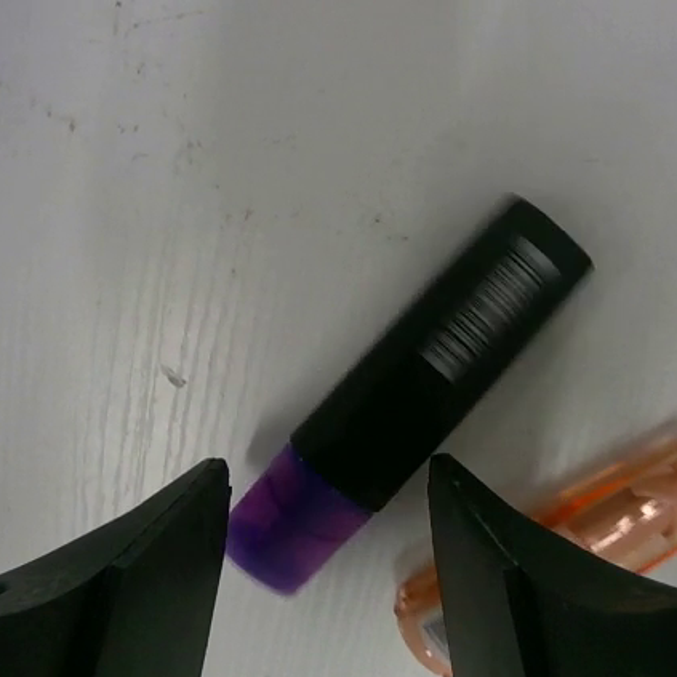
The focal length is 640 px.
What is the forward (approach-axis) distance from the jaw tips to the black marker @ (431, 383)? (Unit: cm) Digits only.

0.6

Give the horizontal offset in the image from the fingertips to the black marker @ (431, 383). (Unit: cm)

right by 2.2

